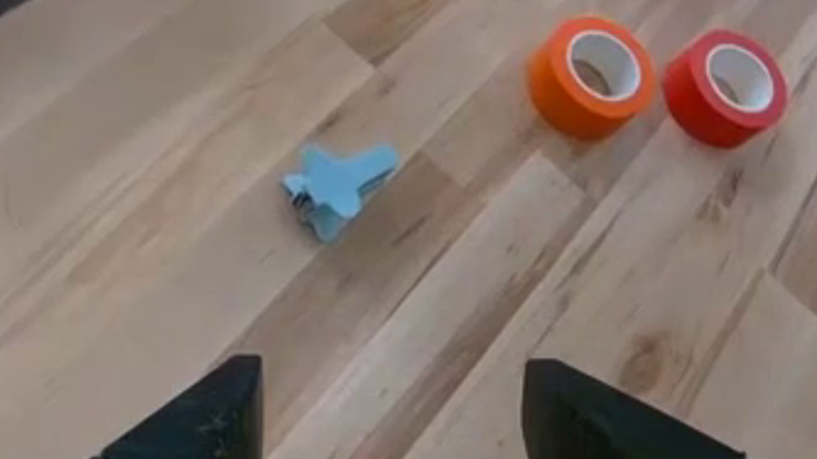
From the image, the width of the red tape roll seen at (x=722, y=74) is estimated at 0.06 m.
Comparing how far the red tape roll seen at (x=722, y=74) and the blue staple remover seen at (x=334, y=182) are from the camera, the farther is the red tape roll.
